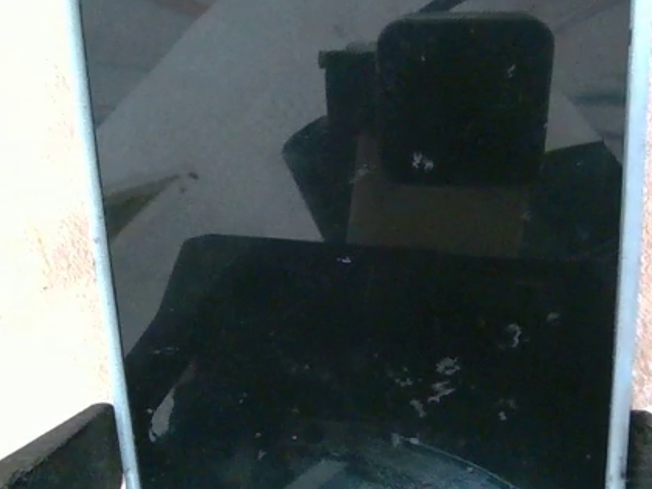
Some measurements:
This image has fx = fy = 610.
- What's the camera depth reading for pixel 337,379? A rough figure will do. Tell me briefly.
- Pixel 337,379 sits 8 centimetres from the camera.
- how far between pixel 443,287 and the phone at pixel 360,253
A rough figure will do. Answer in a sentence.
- The direct distance between pixel 443,287 and the phone at pixel 360,253 works out to 1 centimetre.
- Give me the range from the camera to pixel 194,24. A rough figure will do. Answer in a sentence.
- From the look of it, pixel 194,24 is 8 centimetres from the camera.
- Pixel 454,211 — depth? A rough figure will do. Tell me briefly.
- The distance from the camera to pixel 454,211 is 8 centimetres.
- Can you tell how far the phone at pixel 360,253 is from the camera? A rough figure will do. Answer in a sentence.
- The camera is separated from the phone at pixel 360,253 by 8 centimetres.
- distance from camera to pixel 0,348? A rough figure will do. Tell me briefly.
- The camera sees pixel 0,348 at a depth of 11 centimetres.
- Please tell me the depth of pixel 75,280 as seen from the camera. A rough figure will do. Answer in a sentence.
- In this image, the depth of pixel 75,280 is roughly 10 centimetres.
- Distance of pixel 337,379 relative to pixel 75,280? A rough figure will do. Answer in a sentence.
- Pixel 337,379 lies at a distance from pixel 75,280 of about 5 centimetres.
